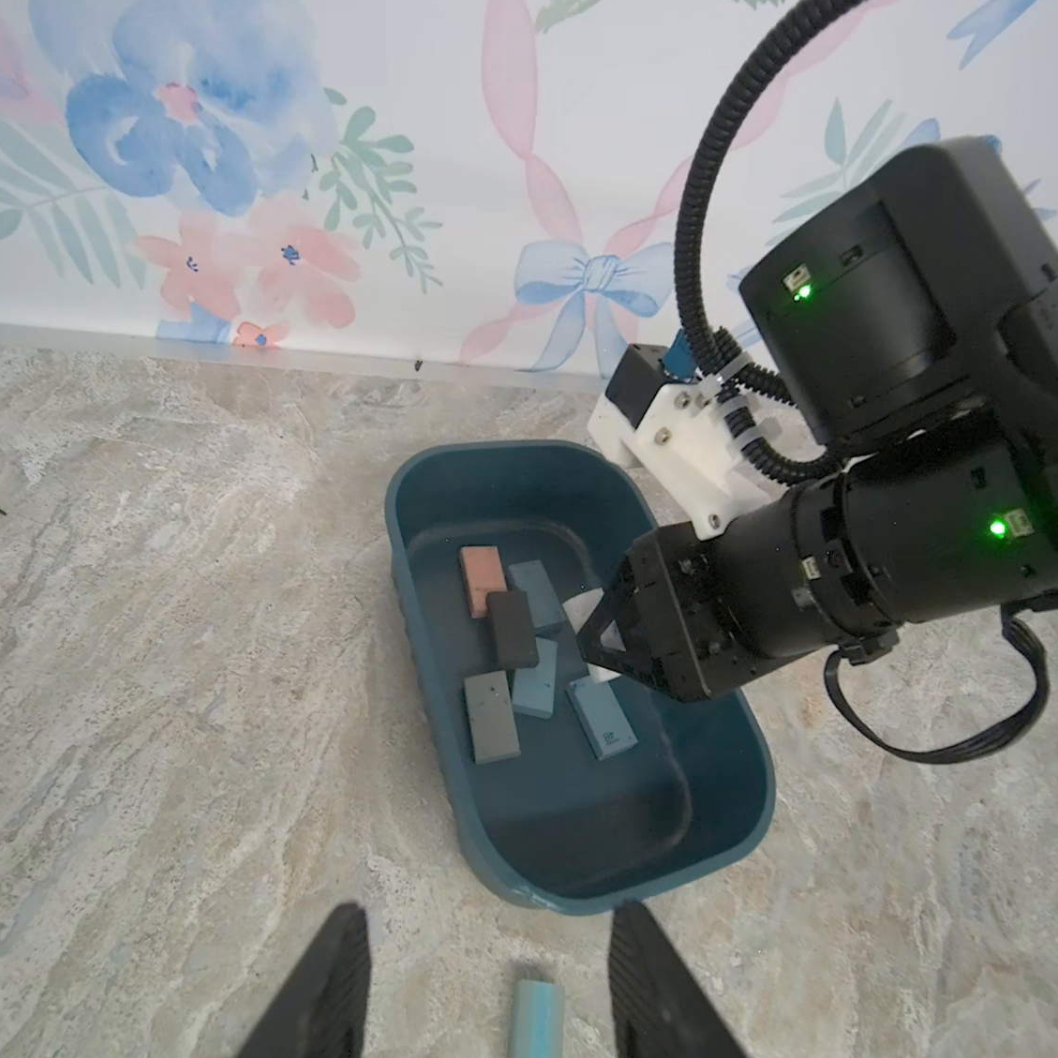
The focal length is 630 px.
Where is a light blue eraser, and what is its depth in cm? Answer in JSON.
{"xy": [528, 575], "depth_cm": 40.3}
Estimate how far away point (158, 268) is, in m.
0.436
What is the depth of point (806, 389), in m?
0.196
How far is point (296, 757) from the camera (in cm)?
32.0
